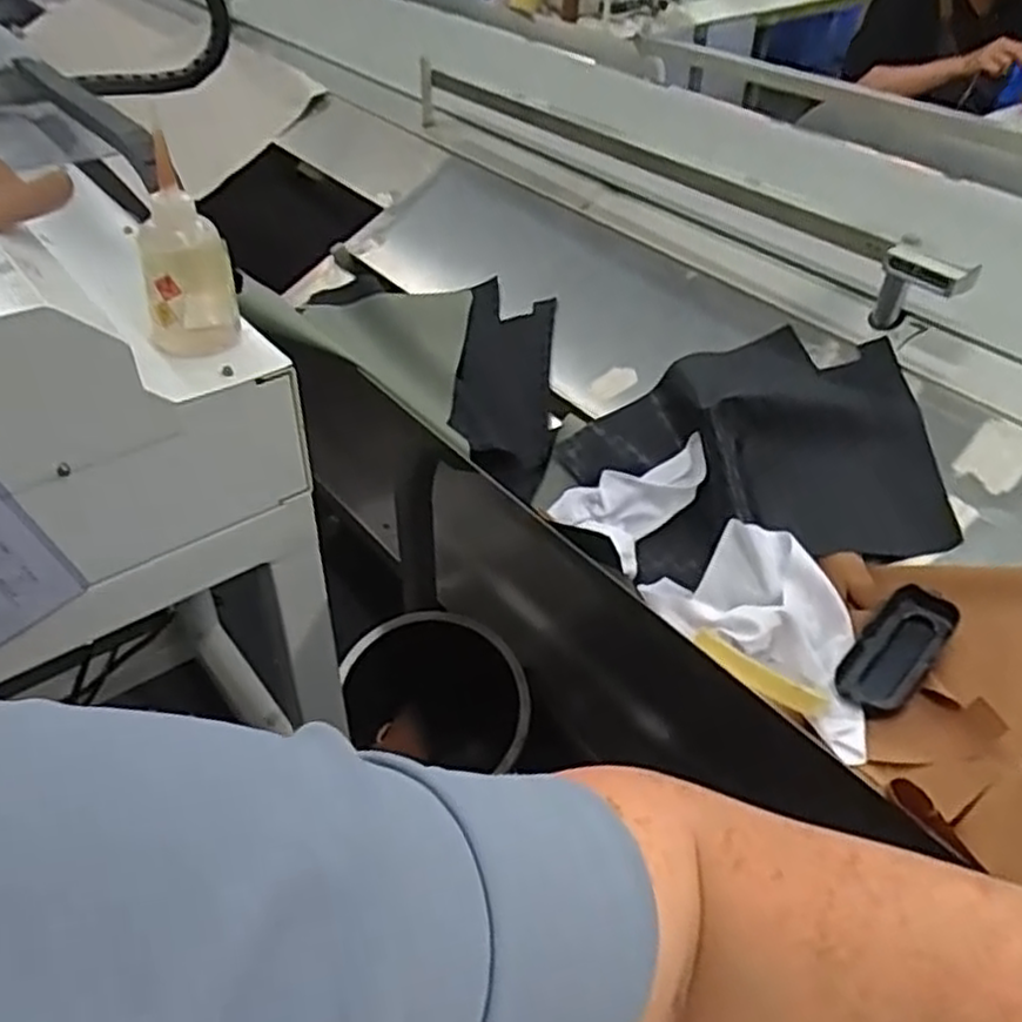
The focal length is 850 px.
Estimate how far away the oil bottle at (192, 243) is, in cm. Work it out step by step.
Edges: (156, 124), (192, 356)
Real span ≈ 17.6 cm
Span in pixels = √((192 - 156)² + (356 - 124)²) = 235 px
Depth = focal length · real span / span in pixels = 850 · 17.6 / 235 = 63.7 cm
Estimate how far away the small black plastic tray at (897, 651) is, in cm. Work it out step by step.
Edges: (940, 596), (864, 714)
Real span ≈ 11.0 cm
Span in pixels = √((940 - 864)² + (714 - 596)²) = 140 px
Depth = focal length · real span / span in pixels = 850 · 11.0 / 140 = 66.8 cm
